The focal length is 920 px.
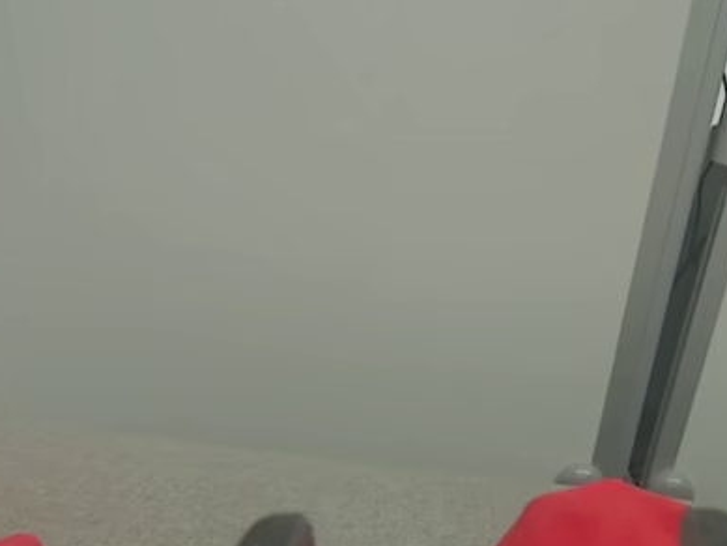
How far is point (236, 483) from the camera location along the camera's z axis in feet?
1.334

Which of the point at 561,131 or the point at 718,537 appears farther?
the point at 561,131

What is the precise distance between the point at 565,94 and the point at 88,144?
32.1 centimetres

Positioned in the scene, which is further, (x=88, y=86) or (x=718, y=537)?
(x=88, y=86)

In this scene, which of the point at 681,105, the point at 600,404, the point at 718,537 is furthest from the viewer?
the point at 600,404

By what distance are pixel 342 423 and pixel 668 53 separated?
13.92 inches

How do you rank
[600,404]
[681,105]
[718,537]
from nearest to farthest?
1. [718,537]
2. [681,105]
3. [600,404]

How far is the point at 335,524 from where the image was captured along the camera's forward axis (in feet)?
1.233

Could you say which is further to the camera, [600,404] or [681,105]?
[600,404]

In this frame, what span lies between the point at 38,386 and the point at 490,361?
13.38 inches

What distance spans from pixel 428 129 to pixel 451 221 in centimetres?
6.4

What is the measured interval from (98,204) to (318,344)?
0.178 m

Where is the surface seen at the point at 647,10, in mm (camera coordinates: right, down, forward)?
(183, -169, 606)

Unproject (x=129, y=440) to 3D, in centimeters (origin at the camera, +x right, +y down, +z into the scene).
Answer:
(-10.8, 7.9, 44.6)

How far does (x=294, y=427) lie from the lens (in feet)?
2.369

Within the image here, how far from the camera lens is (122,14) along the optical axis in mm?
648

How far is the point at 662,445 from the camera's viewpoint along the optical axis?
2.289 ft

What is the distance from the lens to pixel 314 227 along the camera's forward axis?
2.210 feet

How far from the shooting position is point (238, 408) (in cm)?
72.3

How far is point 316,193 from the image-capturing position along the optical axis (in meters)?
0.667

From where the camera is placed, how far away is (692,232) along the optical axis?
65.6 cm

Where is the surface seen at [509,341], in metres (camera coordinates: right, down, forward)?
(0.107, 0.051, 0.681)

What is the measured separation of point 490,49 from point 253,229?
0.669 ft
